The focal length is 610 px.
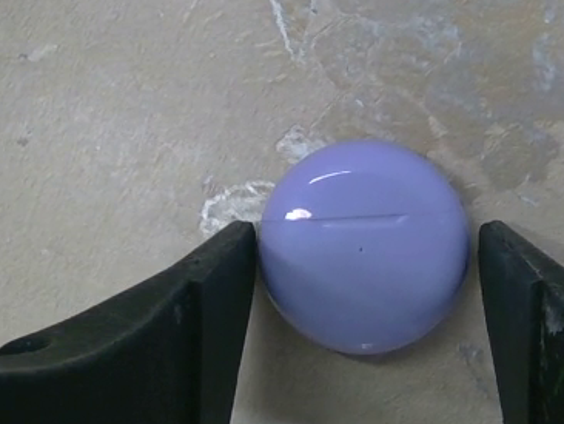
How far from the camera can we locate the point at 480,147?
148mm

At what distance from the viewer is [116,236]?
16.5 centimetres

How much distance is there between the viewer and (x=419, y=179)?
0.134m

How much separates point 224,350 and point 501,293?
56mm

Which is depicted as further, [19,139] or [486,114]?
[19,139]

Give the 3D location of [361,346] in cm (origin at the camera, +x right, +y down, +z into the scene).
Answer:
(1.8, 3.0, 13.9)

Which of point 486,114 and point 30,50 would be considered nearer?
point 486,114

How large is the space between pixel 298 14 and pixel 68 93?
0.210 feet

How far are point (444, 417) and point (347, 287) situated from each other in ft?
0.151

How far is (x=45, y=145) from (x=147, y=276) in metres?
0.044

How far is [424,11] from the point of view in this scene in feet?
0.493

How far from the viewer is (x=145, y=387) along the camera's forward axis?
0.269 ft

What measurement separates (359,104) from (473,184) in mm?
36

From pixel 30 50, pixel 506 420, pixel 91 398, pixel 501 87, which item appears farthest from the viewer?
pixel 30 50

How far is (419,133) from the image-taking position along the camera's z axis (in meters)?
0.151

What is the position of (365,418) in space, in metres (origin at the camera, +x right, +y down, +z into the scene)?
(0.021, 0.052, 0.154)

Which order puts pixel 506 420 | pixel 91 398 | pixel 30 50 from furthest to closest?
1. pixel 30 50
2. pixel 506 420
3. pixel 91 398

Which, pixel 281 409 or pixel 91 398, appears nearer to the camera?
pixel 91 398

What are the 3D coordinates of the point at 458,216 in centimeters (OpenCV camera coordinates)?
(4.0, 0.1, 13.4)

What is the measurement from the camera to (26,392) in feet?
0.182

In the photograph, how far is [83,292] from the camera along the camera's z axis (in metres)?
0.166

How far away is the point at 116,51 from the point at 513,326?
12.1cm

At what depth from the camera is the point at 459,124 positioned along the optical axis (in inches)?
5.87
